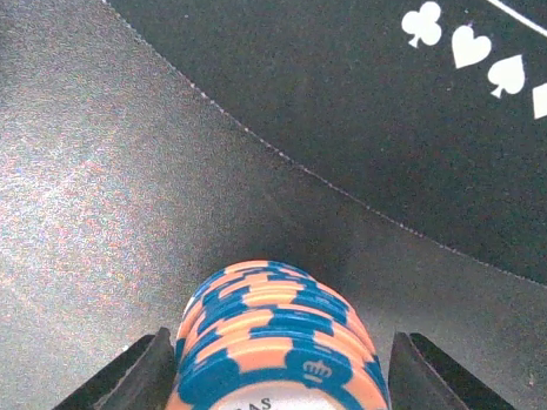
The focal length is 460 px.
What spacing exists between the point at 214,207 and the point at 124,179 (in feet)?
0.072

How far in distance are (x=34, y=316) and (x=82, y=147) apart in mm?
46

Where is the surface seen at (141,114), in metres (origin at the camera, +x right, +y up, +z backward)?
(-0.029, 0.020, -0.102)

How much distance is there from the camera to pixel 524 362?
121mm

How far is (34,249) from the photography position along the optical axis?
11.0cm

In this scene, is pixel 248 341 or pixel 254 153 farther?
pixel 254 153

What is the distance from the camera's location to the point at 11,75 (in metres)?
0.099

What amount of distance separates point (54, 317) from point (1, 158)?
4.1 cm

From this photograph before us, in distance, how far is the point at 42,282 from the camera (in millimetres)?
113

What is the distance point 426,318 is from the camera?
0.117 m

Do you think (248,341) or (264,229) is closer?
(248,341)

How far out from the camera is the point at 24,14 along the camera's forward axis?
0.315 ft

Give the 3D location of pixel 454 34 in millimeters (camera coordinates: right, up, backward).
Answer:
(38, 36, -97)

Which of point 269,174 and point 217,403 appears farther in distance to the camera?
point 269,174

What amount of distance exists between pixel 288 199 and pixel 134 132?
3.8 centimetres

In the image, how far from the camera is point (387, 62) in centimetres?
9.8

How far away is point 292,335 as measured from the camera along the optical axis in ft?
0.259

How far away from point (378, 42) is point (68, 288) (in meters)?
0.093

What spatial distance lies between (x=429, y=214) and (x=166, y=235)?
62 mm

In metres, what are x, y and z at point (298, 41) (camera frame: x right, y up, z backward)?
(0.005, 0.034, -0.096)

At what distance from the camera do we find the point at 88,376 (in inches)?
4.71
